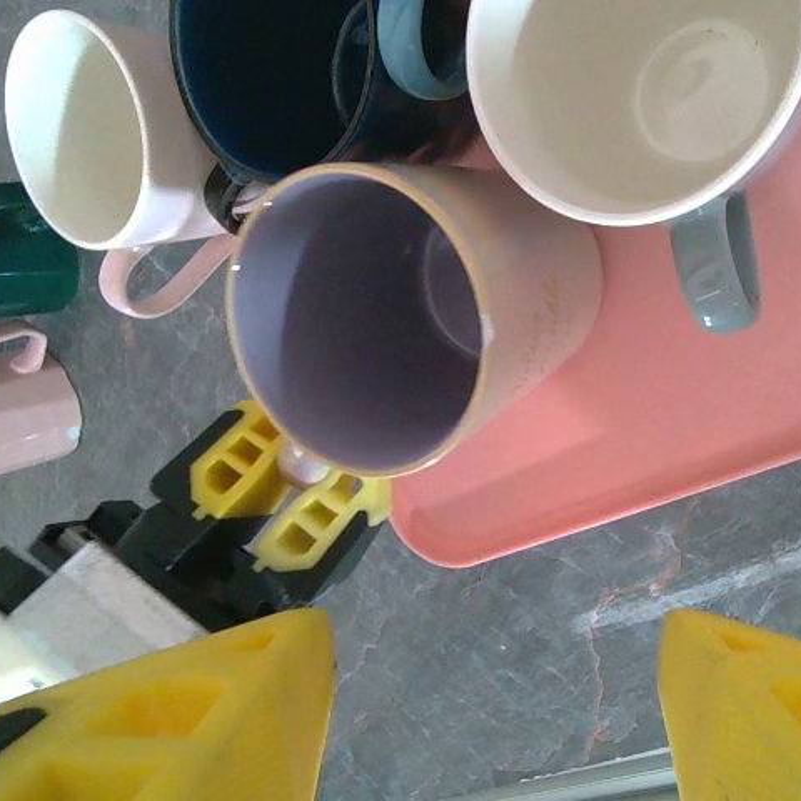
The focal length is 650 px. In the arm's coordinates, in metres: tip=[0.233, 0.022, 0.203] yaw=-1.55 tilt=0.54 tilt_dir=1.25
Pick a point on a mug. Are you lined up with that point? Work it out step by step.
Mug: pixel (371, 319)
Where the gripper would land: (733, 367)
Error right in the picture ≈ -0.118 m
Error up in the picture ≈ 0.019 m
Picture right, in the arm's axes = (cos(yaw), sin(yaw)) = (cos(-1.55), sin(-1.55)) = (0.021, -1.000)
Picture up, in the arm's axes = (-sin(yaw), cos(yaw)) = (1.000, 0.021)
Move = error right * picture right + error up * picture up = -0.118 * (0.021, -1.000) + 0.019 * (1.000, 0.021) = (0.017, 0.118) m
Target = tip + move = (0.233, 0.022) + (0.017, 0.118) = (0.250, 0.140) m
Distance to move = sqrt(0.017^2 + 0.118^2) = 0.119 m
Lined up (within 0.02 m)? 0.119 >= 0.02, so no
